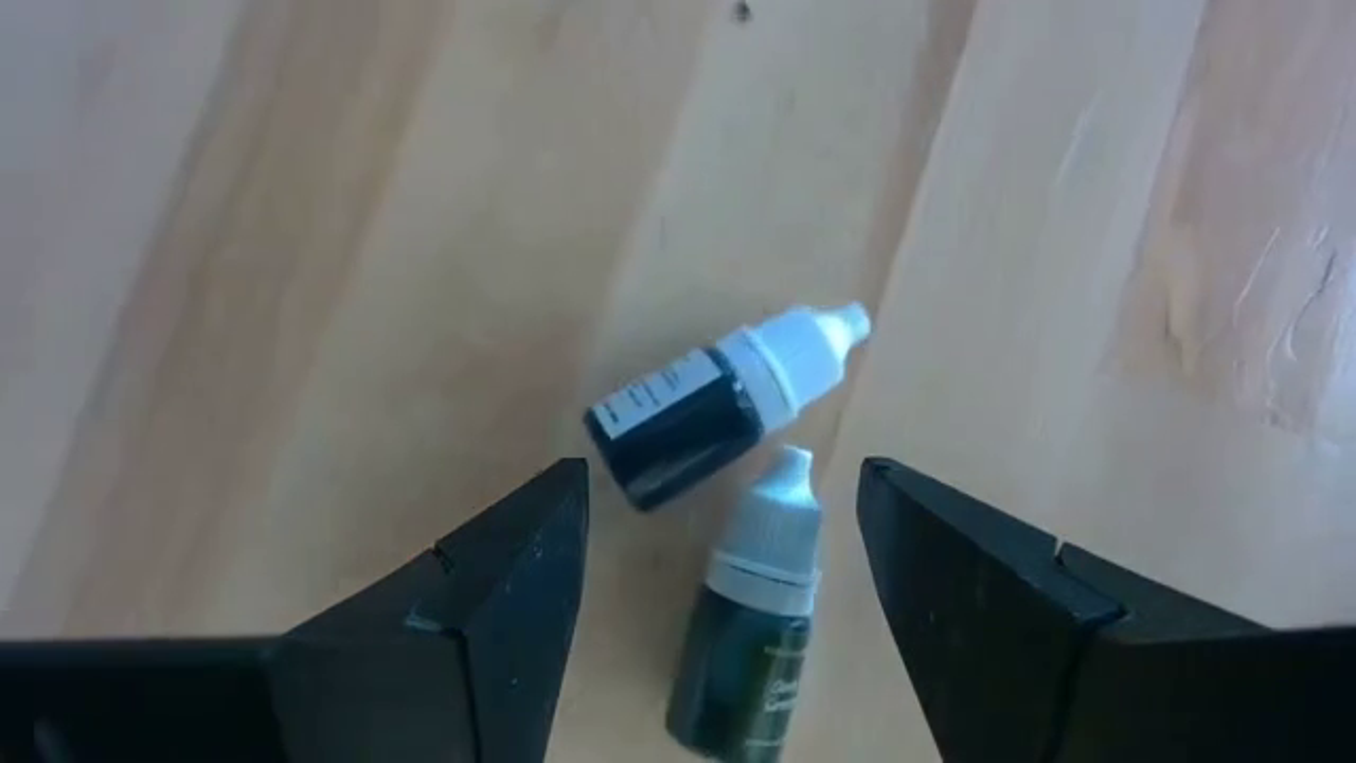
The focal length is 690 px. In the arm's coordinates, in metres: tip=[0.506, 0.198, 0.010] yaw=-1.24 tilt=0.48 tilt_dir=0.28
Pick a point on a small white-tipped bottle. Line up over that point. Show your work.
Small white-tipped bottle: at (681, 422)
Spot straight below the gripper: (742, 499)
Offset right in the picture ≈ -0.010 m
Offset up in the picture ≈ 0.011 m
Picture right, in the arm's axes = (cos(yaw), sin(yaw)) = (cos(-1.24), sin(-1.24)) = (0.325, -0.946)
Picture up, in the arm's axes = (-sin(yaw), cos(yaw)) = (0.946, 0.325)
Move = offset right × picture right + offset up × picture up = -0.010 × (0.325, -0.946) + 0.011 × (0.946, 0.325) = (0.007, 0.013) m
Target = tip + move = (0.506, 0.198) + (0.007, 0.013) = (0.513, 0.211) m
Length of the move = √(0.007² + 0.013²) = 0.015 m
Lined up before the move (within 0.02 m)? 0.015 < 0.02, so yes
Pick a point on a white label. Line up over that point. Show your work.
White label: at (651, 393)
Spot straight below the gripper: (742, 499)
Offset right in the picture ≈ -0.015 m
Offset up in the picture ≈ 0.016 m
Picture right, in the arm's axes = (cos(yaw), sin(yaw)) = (cos(-1.24), sin(-1.24)) = (0.325, -0.946)
Picture up, in the arm's axes = (-sin(yaw), cos(yaw)) = (0.946, 0.325)
Move = offset right × picture right + offset up × picture up = -0.015 × (0.325, -0.946) + 0.016 × (0.946, 0.325) = (0.010, 0.019) m
Target = tip + move = (0.506, 0.198) + (0.010, 0.019) = (0.516, 0.217) m
Length of the move = √(0.010² + 0.019²) = 0.021 m
Lined up before the move (within 0.02 m)? 0.021 ≥ 0.02, so no
